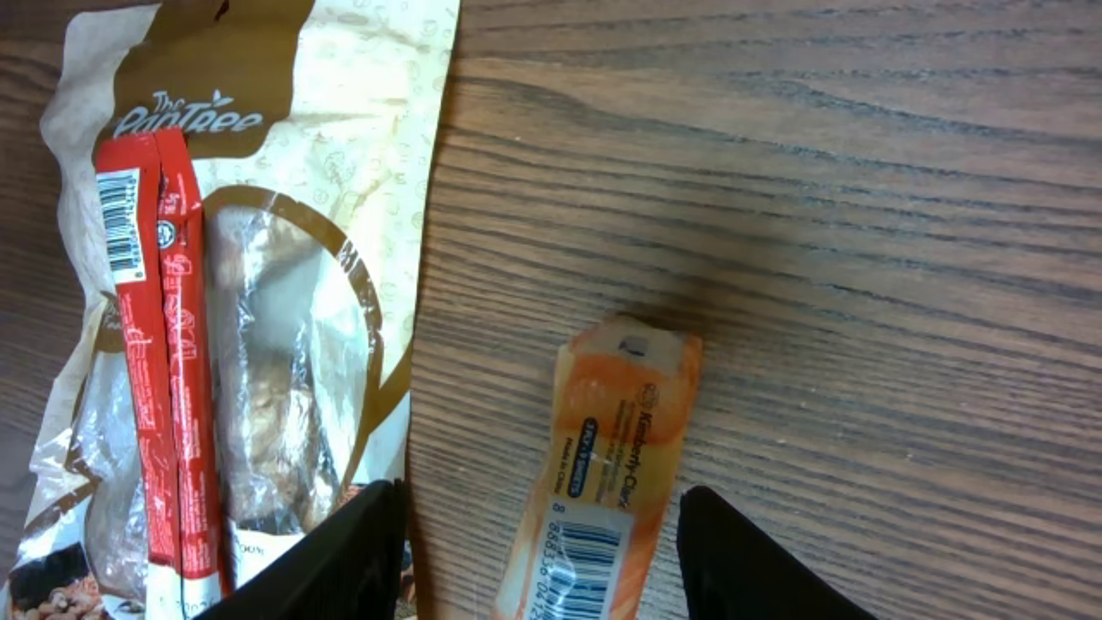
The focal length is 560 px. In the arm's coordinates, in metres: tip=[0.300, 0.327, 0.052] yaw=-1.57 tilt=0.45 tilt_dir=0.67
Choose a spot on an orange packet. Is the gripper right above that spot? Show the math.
Orange packet: pixel (612, 491)
Going straight down, the gripper lands at: (551, 502)
Error right in the image: about 0.010 m
Error up in the image: about 0.003 m
Image right, in the arm's axes = (cos(yaw), sin(yaw)) = (cos(-1.57), sin(-1.57)) = (0.001, -1.000)
Image up, in the arm's axes = (-sin(yaw), cos(yaw)) = (1.000, 0.001)
Move = error right * image right + error up * image up = 0.010 * (0.001, -1.000) + 0.003 * (1.000, 0.001) = (0.003, -0.010) m
Goal = tip + move = (0.300, 0.327) + (0.003, -0.010) = (0.303, 0.317) m
Length of the move = sqrt(0.003^2 + (-0.010)^2) = 0.010 m
Lined up (within 0.02 m)? 0.010 < 0.02, so yes
